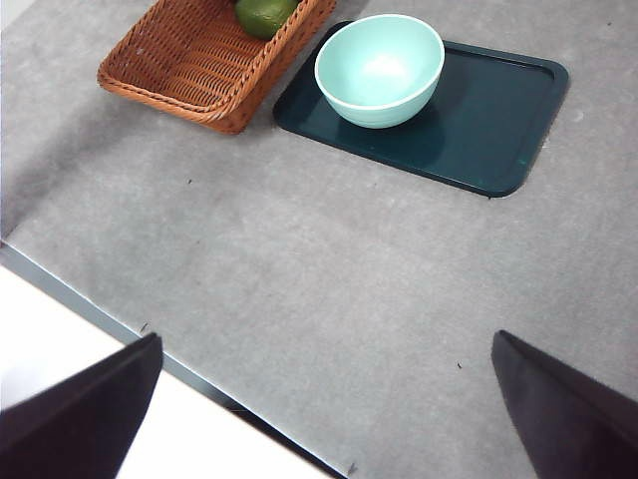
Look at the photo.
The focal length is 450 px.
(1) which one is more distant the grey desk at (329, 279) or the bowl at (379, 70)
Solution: the bowl
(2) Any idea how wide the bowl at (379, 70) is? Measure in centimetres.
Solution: ~11.8 cm
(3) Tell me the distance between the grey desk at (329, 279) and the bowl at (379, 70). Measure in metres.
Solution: ~0.228 m
